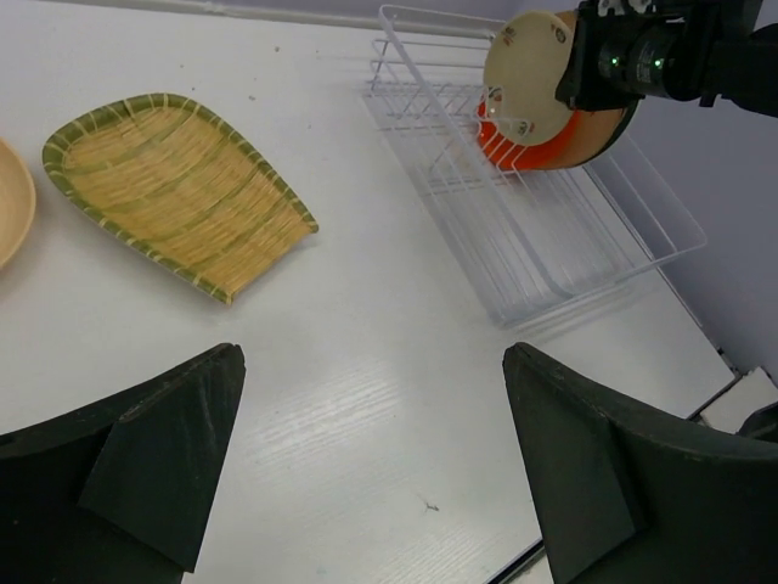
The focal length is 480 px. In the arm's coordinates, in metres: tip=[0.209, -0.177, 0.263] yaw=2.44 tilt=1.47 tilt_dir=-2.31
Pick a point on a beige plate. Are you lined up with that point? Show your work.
Beige plate: at (17, 189)
Spot straight below the gripper: (250, 497)
Error right in the image ≈ -0.219 m
Error up in the image ≈ 0.209 m
Image right, in the arm's axes = (cos(yaw), sin(yaw)) = (cos(2.44), sin(2.44)) = (-0.764, 0.645)
Image up, in the arm's axes = (-sin(yaw), cos(yaw)) = (-0.645, -0.764)
Move = error right · image right + error up · image up = -0.219 · (-0.764, 0.645) + 0.209 · (-0.645, -0.764) = (0.033, -0.301) m
Target = tip + move = (0.209, -0.177) + (0.033, -0.301) = (0.242, -0.478) m
Distance to move = √(0.033² + (-0.301)²) = 0.303 m
Lined up (within 0.02 m)? 0.303 ≥ 0.02, so no
